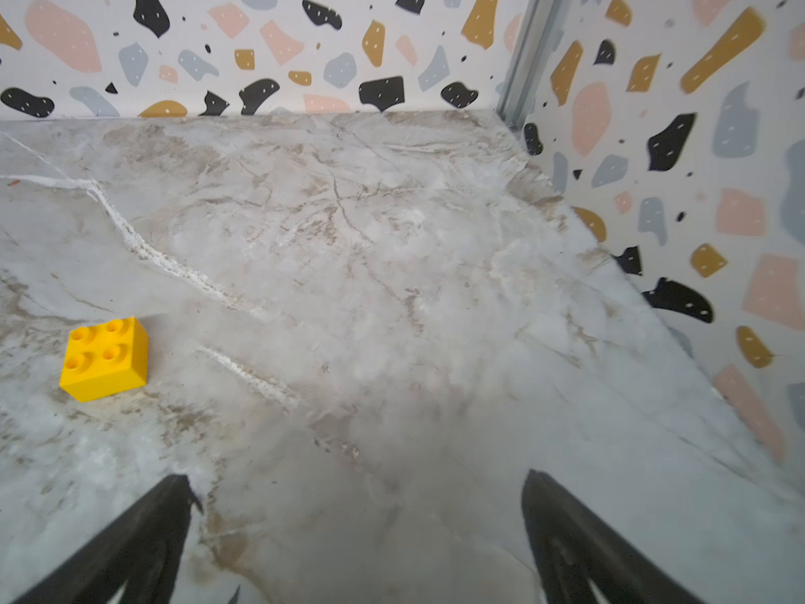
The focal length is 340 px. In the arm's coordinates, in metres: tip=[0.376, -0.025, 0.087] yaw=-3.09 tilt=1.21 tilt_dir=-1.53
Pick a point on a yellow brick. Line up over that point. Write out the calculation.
Yellow brick: at (105, 364)
Spot straight below the gripper: (353, 543)
Offset right in the image ≈ -0.127 m
Offset up in the image ≈ 0.065 m
Image right, in the arm's axes = (cos(yaw), sin(yaw)) = (cos(-3.09), sin(-3.09)) = (-0.999, -0.052)
Image up, in the arm's axes = (-sin(yaw), cos(yaw)) = (0.052, -0.999)
Move = offset right × image right + offset up × image up = -0.127 × (-0.999, -0.052) + 0.065 × (0.052, -0.999) = (0.130, -0.058) m
Goal = tip + move = (0.376, -0.025) + (0.130, -0.058) = (0.506, -0.083) m
Length of the move = √(0.130² + (-0.058)²) = 0.142 m
Lined up to begin with (within 0.02 m)? 0.142 ≥ 0.02, so no
